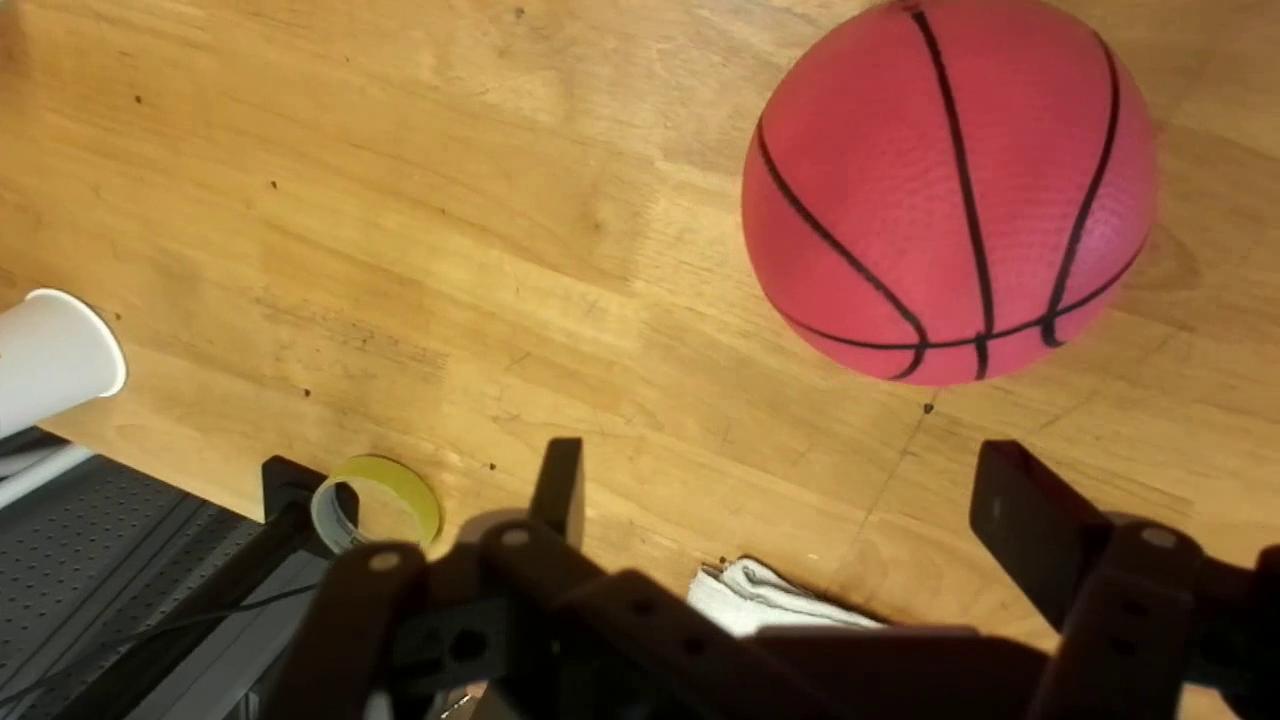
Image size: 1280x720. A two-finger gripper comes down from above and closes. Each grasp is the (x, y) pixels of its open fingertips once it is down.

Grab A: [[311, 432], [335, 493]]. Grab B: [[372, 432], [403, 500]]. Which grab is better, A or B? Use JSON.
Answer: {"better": "B", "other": "finger_hits_object"}

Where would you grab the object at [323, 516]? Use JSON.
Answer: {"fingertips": [[327, 459], [443, 503]]}

